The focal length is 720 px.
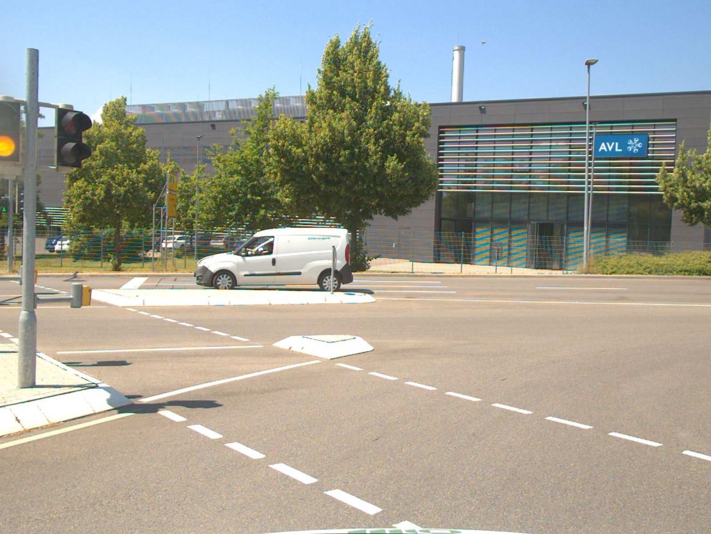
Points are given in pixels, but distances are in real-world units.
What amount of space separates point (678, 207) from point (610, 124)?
2205 centimetres

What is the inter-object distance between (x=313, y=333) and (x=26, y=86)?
7266 mm

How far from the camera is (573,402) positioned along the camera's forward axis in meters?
7.95

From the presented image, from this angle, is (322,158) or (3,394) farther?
(322,158)

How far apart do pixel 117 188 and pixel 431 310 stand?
18.9 meters

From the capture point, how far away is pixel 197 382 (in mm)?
8511

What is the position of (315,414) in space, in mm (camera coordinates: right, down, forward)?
(-392, 1384, 7109)

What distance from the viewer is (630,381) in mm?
9355

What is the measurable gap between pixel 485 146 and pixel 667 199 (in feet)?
83.1

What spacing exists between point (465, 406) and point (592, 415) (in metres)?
1.27

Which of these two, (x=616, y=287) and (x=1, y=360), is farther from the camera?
(x=616, y=287)

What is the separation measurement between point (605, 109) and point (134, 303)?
4082 cm

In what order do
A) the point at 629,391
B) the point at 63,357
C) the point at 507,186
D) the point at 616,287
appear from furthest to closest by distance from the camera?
the point at 507,186, the point at 616,287, the point at 63,357, the point at 629,391

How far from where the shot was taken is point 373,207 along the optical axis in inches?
1263

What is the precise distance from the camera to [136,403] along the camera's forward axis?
286 inches

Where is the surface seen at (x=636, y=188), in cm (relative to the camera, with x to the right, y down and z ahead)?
(1930, -515, 4904)

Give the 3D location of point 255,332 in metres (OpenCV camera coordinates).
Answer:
(-1.83, 1.14, 13.20)

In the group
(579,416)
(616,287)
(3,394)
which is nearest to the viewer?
(3,394)

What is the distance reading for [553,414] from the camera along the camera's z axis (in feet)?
24.2

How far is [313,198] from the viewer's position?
30548 mm

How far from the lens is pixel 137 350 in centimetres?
1088

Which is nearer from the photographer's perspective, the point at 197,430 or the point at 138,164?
the point at 197,430

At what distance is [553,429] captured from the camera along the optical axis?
676 centimetres
